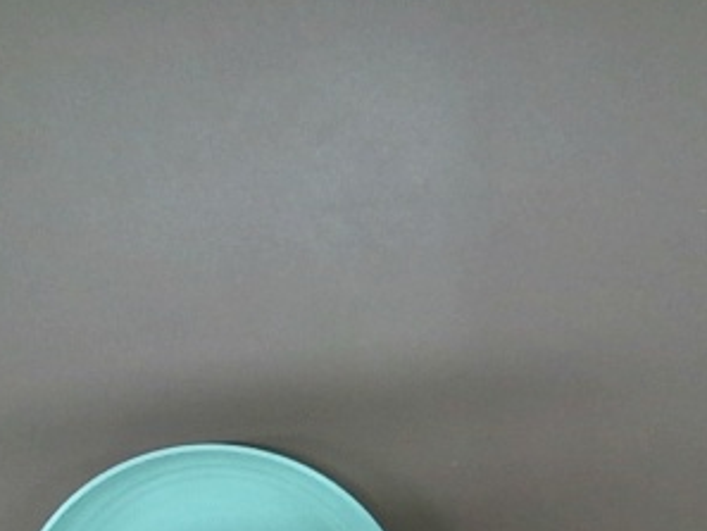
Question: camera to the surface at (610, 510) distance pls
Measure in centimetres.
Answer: 46

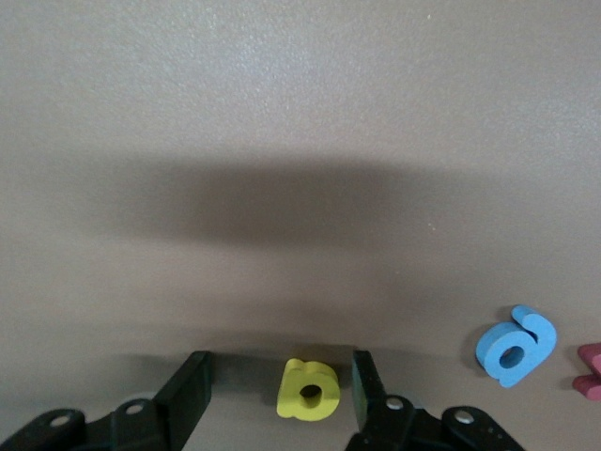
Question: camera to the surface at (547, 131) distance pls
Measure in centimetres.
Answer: 13

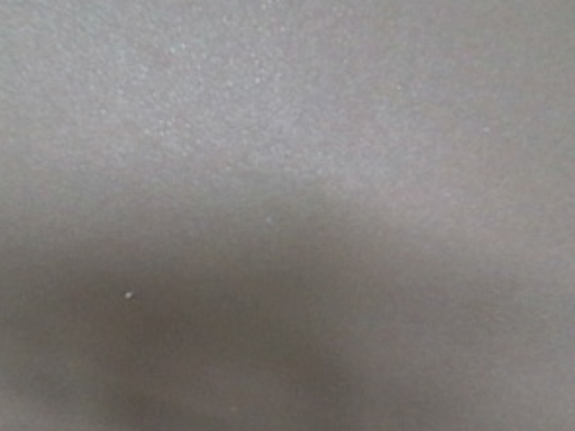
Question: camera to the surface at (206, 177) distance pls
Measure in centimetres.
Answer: 16

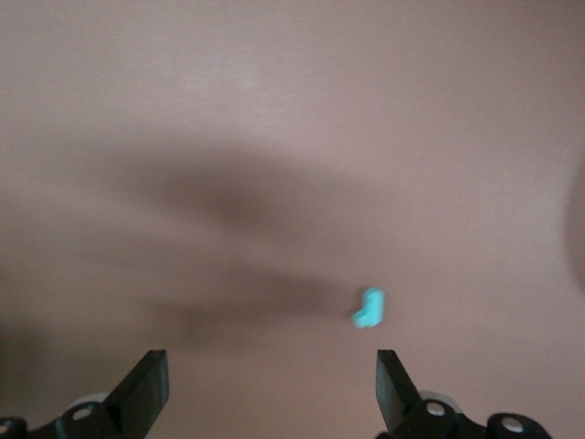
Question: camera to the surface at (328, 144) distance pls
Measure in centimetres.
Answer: 21

